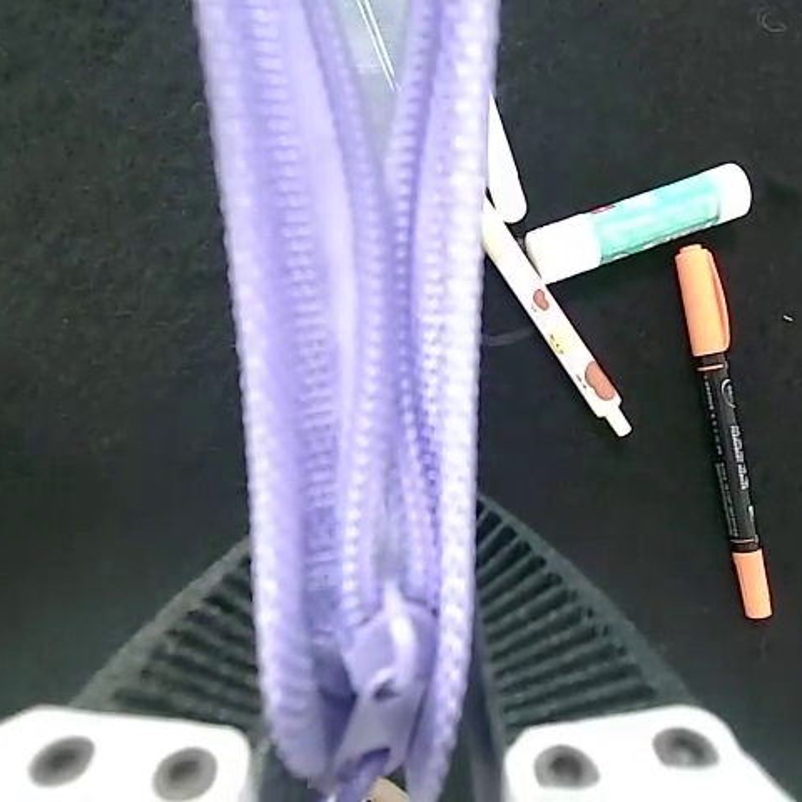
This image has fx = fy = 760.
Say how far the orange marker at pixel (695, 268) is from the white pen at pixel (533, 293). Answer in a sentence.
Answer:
It comes to 6.0 centimetres.
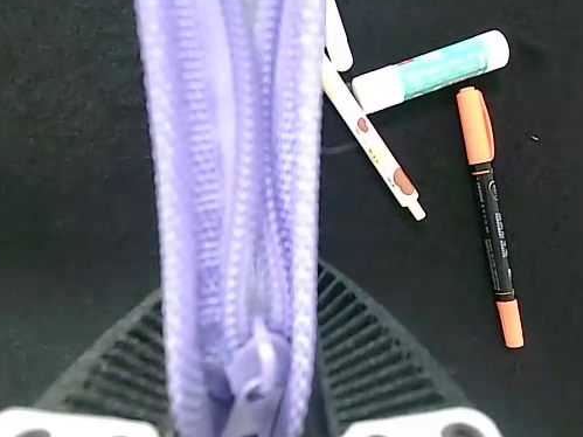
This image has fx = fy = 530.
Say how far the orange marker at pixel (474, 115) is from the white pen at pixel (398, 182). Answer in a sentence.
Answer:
It comes to 5.3 centimetres.
